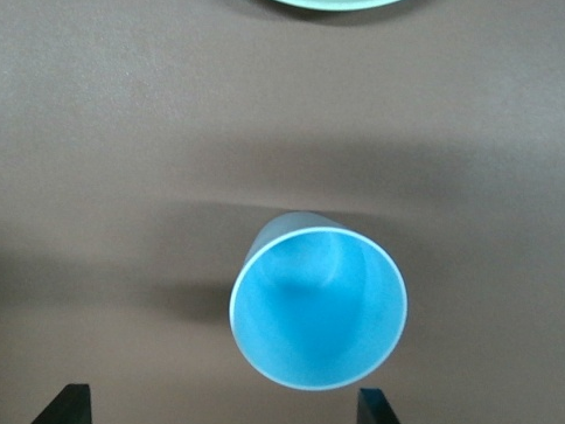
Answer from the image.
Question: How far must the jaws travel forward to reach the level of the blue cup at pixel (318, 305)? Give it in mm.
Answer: 107 millimetres.

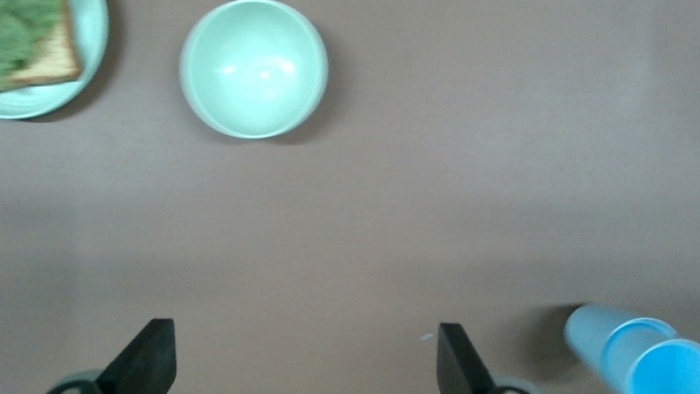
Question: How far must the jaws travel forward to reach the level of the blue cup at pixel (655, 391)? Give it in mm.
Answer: 222 millimetres.

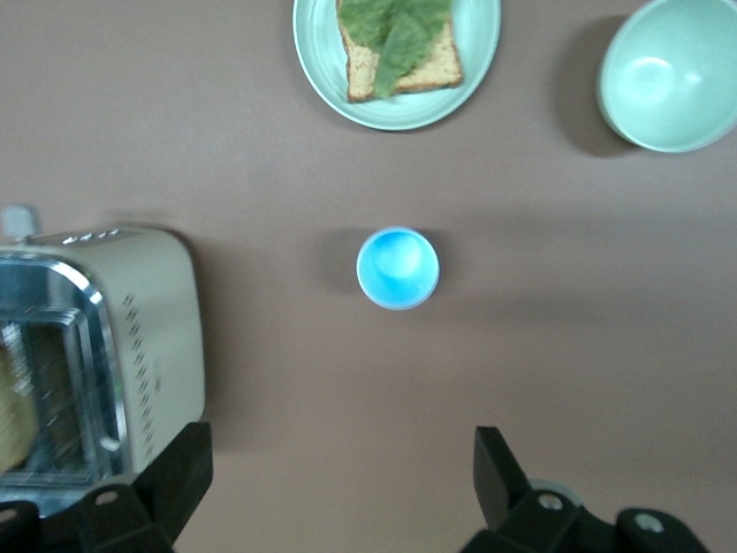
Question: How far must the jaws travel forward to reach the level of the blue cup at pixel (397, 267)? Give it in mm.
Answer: 338 millimetres.

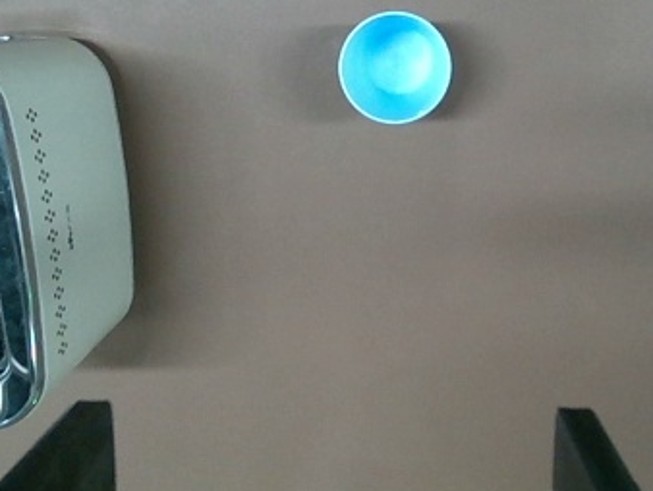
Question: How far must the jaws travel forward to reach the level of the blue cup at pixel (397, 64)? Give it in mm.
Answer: 432 millimetres.

